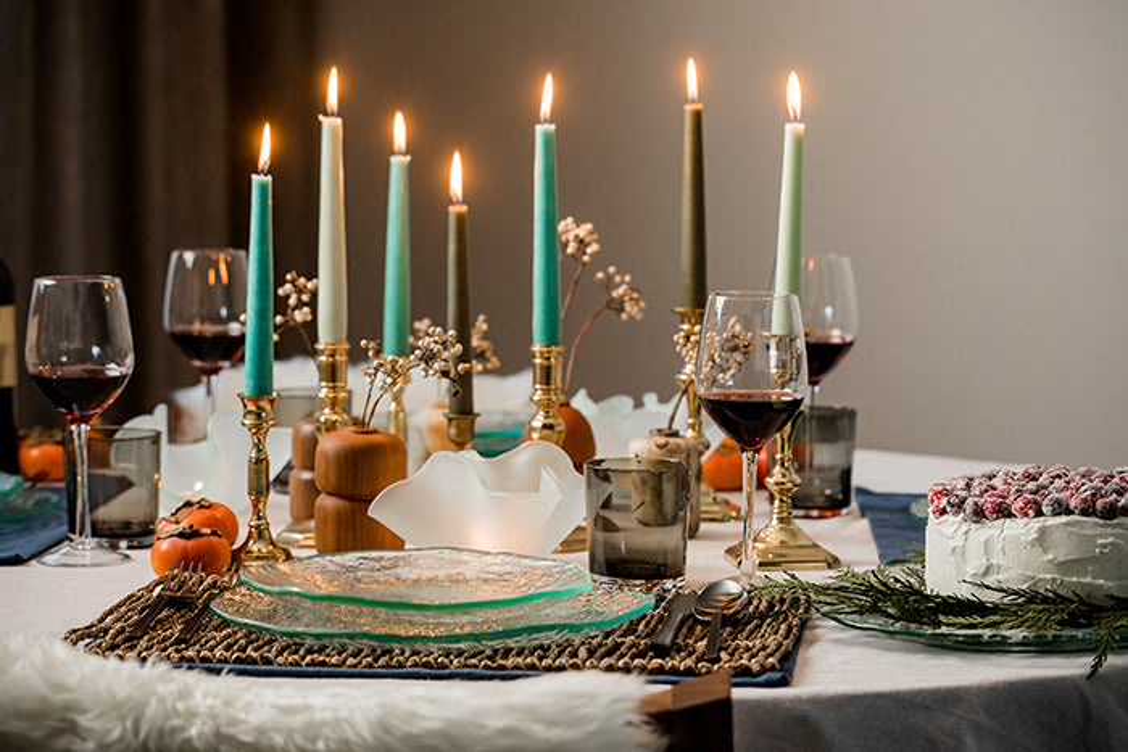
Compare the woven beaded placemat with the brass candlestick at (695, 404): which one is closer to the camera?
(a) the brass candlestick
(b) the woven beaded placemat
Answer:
b
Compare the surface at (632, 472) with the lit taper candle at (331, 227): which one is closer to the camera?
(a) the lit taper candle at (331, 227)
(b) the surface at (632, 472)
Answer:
b
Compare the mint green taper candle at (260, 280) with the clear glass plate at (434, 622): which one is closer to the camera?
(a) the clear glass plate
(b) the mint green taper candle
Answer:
a
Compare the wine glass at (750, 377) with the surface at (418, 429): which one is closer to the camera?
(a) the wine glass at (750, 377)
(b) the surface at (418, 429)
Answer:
a
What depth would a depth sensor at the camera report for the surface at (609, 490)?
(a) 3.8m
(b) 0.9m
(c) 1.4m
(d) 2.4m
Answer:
c
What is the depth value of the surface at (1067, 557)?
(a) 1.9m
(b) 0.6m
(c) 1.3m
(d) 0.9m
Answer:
c
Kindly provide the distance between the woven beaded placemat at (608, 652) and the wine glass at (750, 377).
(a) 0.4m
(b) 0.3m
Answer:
b
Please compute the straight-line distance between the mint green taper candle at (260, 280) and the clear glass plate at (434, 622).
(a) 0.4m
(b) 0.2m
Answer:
a
